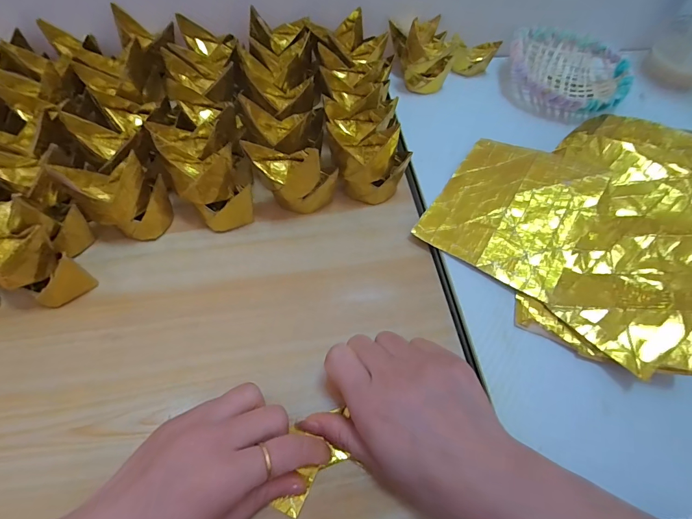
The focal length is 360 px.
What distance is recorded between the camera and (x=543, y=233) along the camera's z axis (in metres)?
0.286

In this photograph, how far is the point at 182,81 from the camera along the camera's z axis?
0.321 meters

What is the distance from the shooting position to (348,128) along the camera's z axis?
1.050 ft

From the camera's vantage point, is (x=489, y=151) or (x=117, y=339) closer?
(x=117, y=339)

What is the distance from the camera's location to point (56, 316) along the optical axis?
26.2cm

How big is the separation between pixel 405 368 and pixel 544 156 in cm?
23.0

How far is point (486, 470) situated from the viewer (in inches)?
7.18

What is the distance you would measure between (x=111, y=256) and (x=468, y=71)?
400 mm

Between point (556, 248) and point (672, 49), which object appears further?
point (672, 49)

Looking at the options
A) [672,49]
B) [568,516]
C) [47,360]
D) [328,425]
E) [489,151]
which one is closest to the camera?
[568,516]

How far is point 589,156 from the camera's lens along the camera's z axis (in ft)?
1.004

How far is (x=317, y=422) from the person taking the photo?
0.222 m

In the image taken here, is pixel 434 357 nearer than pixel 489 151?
Yes

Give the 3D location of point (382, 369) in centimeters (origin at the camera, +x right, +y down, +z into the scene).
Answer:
(2.1, 6.5, 21.6)

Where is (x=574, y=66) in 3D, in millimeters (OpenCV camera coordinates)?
(262, -221, 418)

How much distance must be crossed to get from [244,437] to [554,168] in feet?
1.010

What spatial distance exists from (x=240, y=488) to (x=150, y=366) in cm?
11.8

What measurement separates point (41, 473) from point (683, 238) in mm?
454

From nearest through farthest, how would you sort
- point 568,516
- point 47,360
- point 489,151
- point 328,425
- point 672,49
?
point 568,516 < point 328,425 < point 47,360 < point 489,151 < point 672,49

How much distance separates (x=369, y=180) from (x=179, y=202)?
6.35 inches

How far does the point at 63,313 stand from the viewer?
0.264m

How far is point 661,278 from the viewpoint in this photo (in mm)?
259

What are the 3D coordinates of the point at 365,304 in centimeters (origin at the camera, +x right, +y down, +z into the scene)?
(1.5, 3.4, 27.6)
